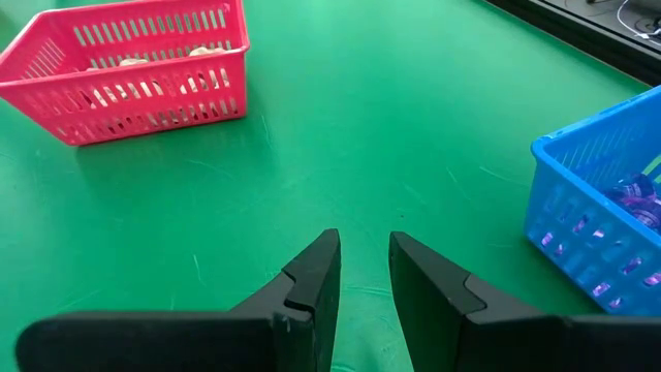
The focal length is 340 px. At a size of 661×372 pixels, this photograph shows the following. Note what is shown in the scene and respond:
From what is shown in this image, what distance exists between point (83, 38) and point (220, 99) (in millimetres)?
166

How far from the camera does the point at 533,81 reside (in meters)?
0.319

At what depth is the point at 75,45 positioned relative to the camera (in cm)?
30.3

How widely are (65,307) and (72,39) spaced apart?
0.824ft

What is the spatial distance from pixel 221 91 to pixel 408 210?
16.1cm

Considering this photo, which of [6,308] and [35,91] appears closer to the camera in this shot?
[6,308]

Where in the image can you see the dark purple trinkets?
[639,203]

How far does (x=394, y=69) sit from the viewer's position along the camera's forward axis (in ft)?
1.095

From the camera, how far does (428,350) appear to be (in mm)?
73

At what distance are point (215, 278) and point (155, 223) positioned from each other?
6.0 centimetres

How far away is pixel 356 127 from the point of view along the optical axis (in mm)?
272

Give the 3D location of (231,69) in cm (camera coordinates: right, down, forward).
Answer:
(-7.3, -8.4, 23.6)

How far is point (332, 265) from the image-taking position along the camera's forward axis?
0.083 meters

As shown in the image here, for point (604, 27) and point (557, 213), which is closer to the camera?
point (557, 213)

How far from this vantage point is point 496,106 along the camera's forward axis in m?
0.291

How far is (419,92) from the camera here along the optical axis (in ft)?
1.006

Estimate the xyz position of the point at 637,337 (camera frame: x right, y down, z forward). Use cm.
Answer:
(3.1, 1.5, 3.4)
